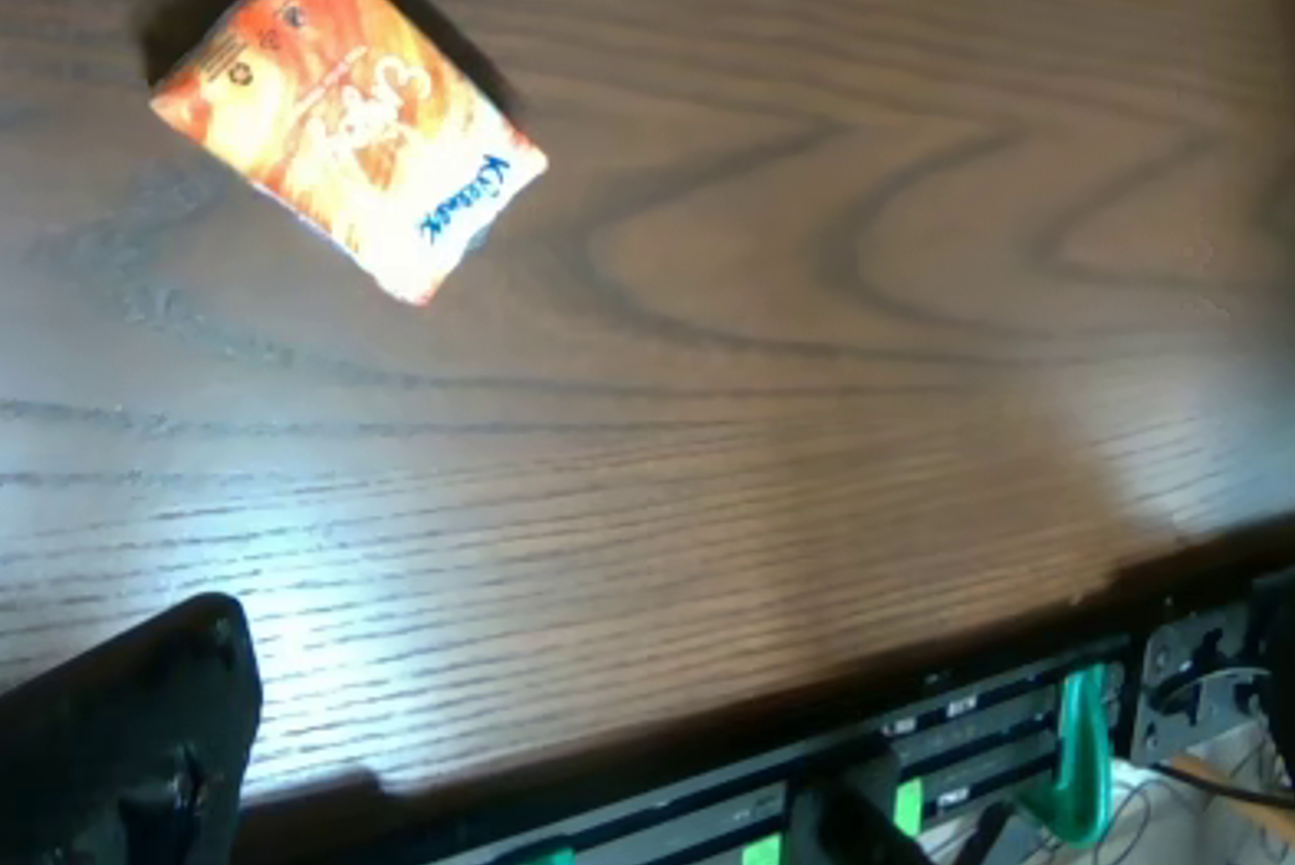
Before I do anything, I need to know how wide the orange box is.
=> approx. 1.9 inches
What distance separates the orange box from the camera?
=> approx. 9.2 inches
Let me know the length of the orange box.
=> approx. 2.8 inches
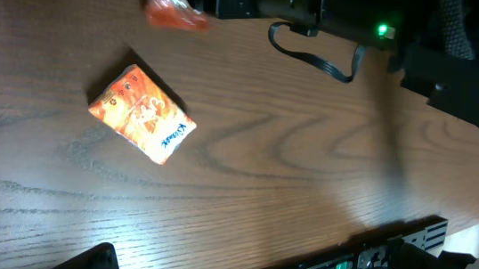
What distance separates the orange box from the camera?
=> approx. 9.1 inches
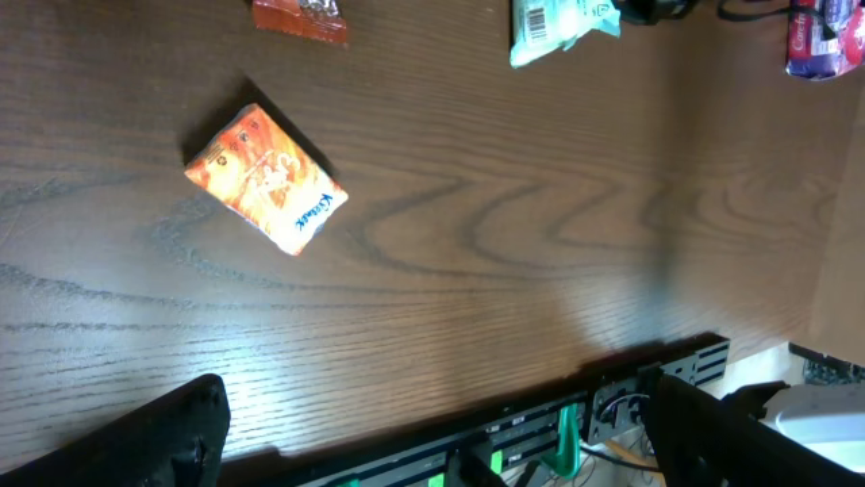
What distance separates the orange box near (253, 168) from the camera?
=> approx. 9.2 inches
